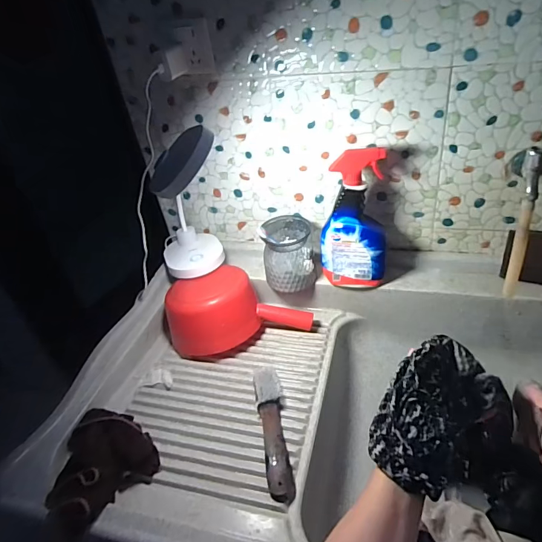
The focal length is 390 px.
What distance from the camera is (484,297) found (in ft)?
2.34

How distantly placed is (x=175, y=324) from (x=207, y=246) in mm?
185

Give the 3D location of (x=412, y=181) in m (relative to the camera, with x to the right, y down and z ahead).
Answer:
(0.265, -0.168, 0.692)

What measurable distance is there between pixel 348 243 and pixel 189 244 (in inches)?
13.74

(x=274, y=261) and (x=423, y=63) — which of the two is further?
(x=274, y=261)

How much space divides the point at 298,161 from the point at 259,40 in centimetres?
22.0

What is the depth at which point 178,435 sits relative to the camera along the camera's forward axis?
0.62 m

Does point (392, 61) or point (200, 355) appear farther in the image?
point (200, 355)

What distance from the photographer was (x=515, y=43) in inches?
20.08

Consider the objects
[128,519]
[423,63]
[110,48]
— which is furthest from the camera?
[110,48]

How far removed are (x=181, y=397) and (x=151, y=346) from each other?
0.14 metres

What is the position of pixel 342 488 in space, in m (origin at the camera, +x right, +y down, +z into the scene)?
(0.114, 0.337, 0.637)

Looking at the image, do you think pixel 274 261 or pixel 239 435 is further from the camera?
pixel 274 261

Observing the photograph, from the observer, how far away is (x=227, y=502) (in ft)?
1.74

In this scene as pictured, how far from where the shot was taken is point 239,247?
2.957 feet

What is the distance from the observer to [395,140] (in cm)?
65.0

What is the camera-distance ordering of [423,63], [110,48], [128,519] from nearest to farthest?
[128,519] < [423,63] < [110,48]

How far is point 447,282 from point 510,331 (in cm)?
14.8

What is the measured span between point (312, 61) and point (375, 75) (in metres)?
0.11

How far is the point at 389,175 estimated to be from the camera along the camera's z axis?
0.70 m

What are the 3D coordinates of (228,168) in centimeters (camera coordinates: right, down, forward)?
(-8.6, -21.2, 78.2)

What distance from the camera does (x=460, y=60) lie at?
0.54 m

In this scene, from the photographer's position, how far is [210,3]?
0.59 m
